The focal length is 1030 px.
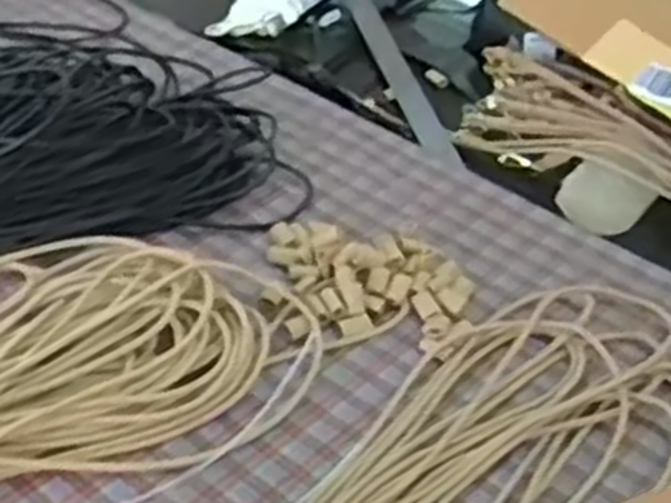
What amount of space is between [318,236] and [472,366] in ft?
0.469

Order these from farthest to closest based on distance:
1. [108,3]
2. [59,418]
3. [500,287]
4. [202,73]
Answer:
[108,3] → [202,73] → [500,287] → [59,418]

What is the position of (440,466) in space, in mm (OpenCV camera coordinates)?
(56, 115, 547)

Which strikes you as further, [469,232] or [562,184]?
[562,184]

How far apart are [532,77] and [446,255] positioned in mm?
331

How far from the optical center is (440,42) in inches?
39.84

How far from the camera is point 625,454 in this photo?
572 millimetres

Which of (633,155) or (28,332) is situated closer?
(28,332)

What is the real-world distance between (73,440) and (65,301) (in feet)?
0.348

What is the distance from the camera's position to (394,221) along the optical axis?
72.8 cm

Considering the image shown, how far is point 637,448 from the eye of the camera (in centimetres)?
57.6

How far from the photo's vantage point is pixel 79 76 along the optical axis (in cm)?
80.7

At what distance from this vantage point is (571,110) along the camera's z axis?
2.946 feet

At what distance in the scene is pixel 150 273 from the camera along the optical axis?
2.099 feet

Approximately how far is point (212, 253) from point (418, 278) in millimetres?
139

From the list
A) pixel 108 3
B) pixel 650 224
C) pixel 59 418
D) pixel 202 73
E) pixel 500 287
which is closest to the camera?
pixel 59 418

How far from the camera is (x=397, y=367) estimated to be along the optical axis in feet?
2.020

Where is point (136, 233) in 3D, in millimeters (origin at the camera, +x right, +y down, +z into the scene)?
(-133, -12, 700)

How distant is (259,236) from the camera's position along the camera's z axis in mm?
715

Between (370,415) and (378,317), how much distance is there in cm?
8.2

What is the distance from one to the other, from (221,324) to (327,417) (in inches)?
3.33

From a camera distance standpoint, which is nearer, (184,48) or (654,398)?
(654,398)

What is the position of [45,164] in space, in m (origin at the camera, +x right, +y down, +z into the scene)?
(-0.184, -0.055, 0.669)
